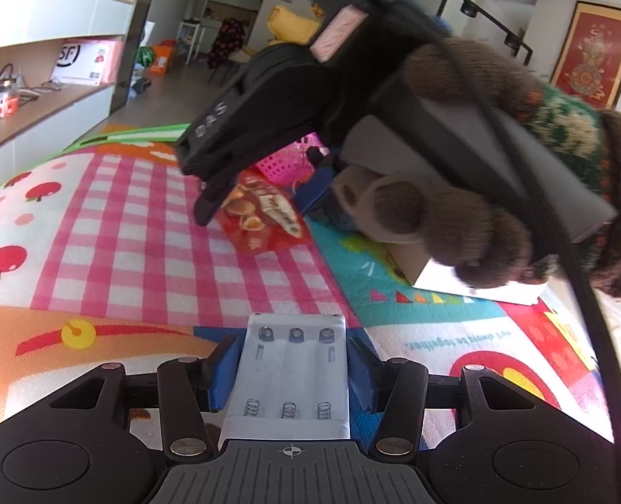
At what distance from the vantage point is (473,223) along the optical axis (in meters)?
0.104

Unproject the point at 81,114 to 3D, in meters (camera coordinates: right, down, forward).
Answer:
(-1.120, -0.696, 1.365)

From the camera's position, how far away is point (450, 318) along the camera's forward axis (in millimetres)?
266

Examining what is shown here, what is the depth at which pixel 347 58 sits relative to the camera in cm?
12.3

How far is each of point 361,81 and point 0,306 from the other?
7.73 inches

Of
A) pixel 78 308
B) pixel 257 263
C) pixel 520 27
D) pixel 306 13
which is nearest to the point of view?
pixel 78 308

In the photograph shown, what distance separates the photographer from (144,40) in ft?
7.379

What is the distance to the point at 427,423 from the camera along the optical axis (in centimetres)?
16.7

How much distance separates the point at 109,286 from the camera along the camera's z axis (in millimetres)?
159

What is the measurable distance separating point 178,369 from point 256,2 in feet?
20.387

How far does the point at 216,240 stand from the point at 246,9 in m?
6.078

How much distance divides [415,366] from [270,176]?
0.920ft

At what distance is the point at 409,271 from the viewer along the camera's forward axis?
11.39 inches

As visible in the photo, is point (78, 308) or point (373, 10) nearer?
point (373, 10)

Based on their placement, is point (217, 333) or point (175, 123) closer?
point (217, 333)

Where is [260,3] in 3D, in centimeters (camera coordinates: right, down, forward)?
(-75.2, -403.3, 458.6)

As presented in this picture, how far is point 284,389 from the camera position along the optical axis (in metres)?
0.108

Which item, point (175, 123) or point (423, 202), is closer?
point (423, 202)

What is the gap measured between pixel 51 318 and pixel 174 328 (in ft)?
0.203

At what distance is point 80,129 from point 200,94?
186.1cm

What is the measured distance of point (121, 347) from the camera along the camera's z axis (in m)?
0.135

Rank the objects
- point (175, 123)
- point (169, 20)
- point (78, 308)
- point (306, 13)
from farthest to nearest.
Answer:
point (306, 13)
point (169, 20)
point (175, 123)
point (78, 308)

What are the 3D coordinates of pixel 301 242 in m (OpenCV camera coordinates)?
(-0.007, -0.008, 0.279)
